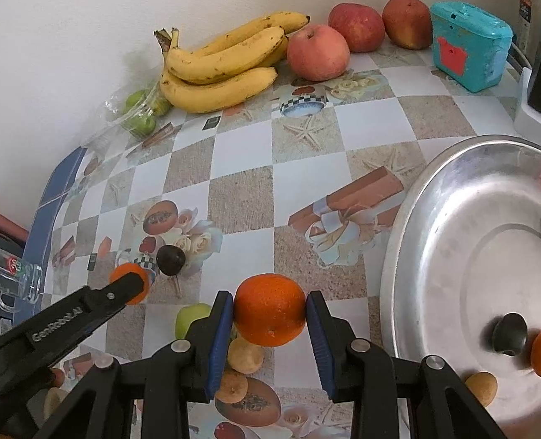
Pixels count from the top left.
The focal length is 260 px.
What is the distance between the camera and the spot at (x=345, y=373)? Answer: 2.6 in.
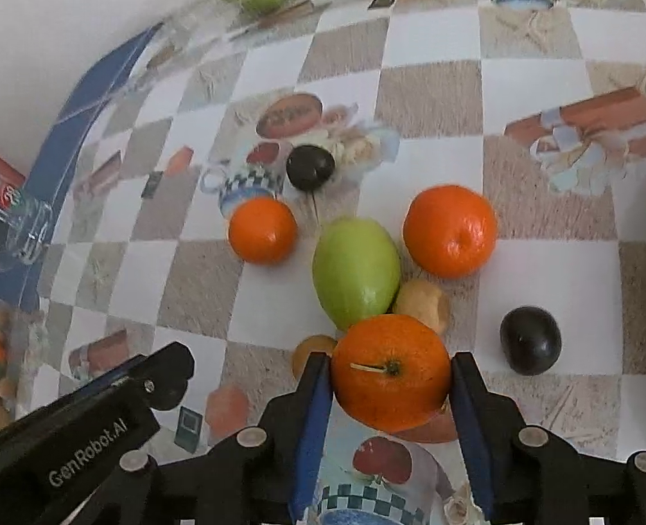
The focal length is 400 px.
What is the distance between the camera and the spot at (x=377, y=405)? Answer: 4.2 in.
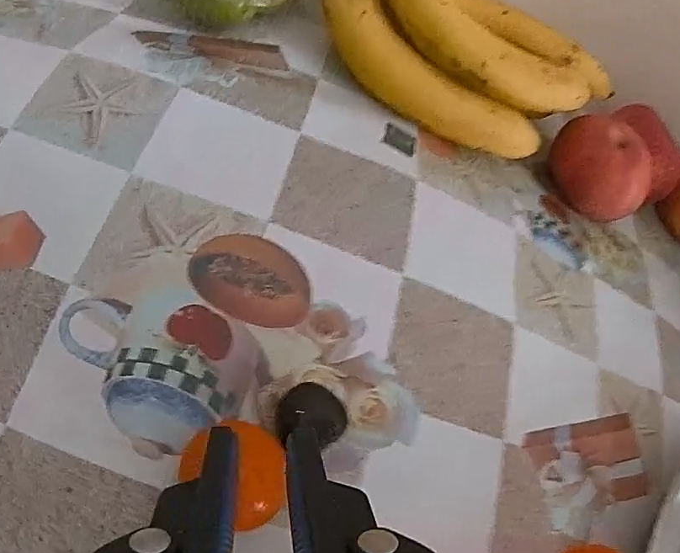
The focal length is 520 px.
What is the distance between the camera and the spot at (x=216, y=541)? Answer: 3.0 in.
